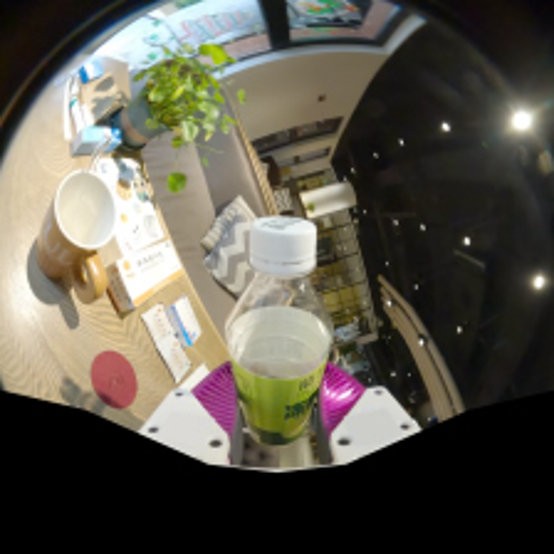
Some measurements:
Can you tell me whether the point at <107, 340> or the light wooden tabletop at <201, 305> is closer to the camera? the point at <107, 340>
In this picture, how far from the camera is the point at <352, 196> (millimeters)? about 4723 millimeters
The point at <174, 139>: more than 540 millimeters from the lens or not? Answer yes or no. no
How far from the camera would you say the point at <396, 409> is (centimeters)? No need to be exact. about 7 centimeters
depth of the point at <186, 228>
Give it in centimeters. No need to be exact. about 94 centimeters
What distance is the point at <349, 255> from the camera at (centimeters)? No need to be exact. about 590 centimeters
